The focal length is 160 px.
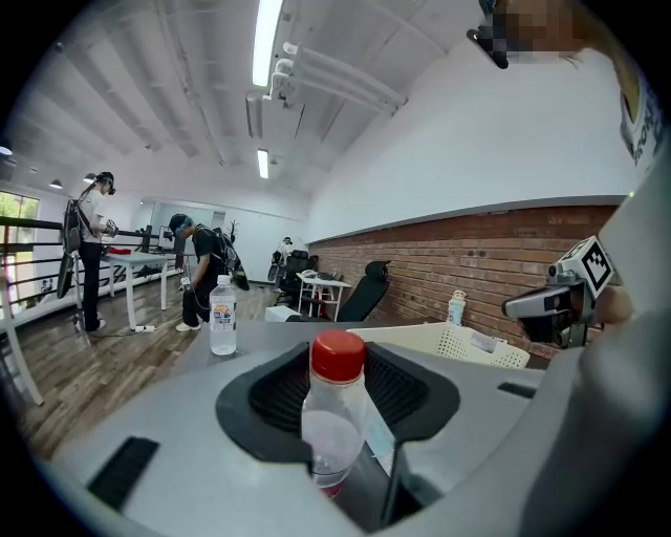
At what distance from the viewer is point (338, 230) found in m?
2.355

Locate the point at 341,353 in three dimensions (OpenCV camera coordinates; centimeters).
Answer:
(0.3, 5.0, 8.4)

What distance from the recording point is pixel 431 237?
1.041m

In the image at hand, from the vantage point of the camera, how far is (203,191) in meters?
3.532

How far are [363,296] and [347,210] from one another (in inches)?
52.50

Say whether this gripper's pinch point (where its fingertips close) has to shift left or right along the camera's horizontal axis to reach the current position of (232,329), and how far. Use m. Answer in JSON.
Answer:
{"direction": "left", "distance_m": 0.261}

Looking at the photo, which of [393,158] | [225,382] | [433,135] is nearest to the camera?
[225,382]

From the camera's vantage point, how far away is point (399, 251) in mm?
1325

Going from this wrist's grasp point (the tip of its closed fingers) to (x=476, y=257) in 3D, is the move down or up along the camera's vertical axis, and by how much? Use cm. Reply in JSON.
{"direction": "up", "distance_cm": 10.6}

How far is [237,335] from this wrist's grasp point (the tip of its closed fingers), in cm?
47.5

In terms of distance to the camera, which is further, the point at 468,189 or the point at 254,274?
the point at 254,274

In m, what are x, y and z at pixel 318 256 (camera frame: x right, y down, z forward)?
(-0.422, -0.237, 3.645)

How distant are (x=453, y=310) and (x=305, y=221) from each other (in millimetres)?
4702

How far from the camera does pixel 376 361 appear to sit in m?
0.081

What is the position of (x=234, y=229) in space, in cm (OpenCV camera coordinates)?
(-290.2, -106.7, 400.2)

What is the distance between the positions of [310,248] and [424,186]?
12.181 ft

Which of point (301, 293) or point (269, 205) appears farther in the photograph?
point (269, 205)

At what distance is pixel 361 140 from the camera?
2017mm

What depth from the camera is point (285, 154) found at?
3.017m

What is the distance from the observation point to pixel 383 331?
1.062ft

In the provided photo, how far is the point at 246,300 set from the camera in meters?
2.837

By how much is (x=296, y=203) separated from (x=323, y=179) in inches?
52.72

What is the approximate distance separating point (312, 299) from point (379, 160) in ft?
5.367

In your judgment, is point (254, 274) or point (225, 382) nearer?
point (225, 382)

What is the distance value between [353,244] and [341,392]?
2081 mm

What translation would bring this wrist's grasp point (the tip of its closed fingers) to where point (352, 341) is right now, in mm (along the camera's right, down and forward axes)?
(2, -6, -15)

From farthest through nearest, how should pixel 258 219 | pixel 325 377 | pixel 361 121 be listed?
pixel 258 219 > pixel 361 121 > pixel 325 377
